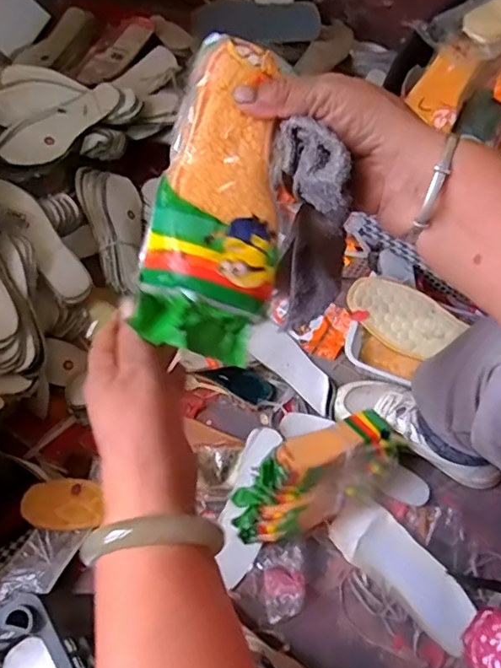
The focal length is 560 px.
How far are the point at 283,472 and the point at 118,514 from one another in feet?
1.34

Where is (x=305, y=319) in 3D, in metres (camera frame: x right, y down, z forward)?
(0.047, -0.012, 0.480)

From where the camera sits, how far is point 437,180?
0.31 metres

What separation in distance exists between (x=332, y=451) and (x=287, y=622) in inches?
9.16

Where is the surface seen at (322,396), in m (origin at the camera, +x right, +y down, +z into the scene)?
(0.107, 0.094, 0.839)

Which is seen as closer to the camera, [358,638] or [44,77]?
[358,638]

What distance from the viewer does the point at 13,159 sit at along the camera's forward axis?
907 mm

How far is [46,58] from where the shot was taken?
1.18 meters

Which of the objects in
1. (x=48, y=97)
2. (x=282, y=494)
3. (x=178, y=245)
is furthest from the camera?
(x=48, y=97)

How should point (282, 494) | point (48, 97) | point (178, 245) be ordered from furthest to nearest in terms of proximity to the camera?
point (48, 97) > point (282, 494) > point (178, 245)

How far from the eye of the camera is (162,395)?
12.22 inches

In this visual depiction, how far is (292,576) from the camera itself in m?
0.72

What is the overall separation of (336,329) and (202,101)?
1.955 ft

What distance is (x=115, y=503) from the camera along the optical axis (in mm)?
291

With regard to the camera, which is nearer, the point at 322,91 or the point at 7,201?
the point at 322,91

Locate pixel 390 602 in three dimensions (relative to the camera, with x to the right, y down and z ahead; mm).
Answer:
(178, 341, 708)

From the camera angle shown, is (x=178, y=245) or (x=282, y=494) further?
(x=282, y=494)

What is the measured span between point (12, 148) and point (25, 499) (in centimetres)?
55.2

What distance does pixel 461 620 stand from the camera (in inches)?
27.33

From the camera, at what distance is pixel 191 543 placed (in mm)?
286

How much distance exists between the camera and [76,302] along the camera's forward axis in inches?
34.81

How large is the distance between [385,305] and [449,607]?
397 millimetres

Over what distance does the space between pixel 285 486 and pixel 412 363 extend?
0.814 feet
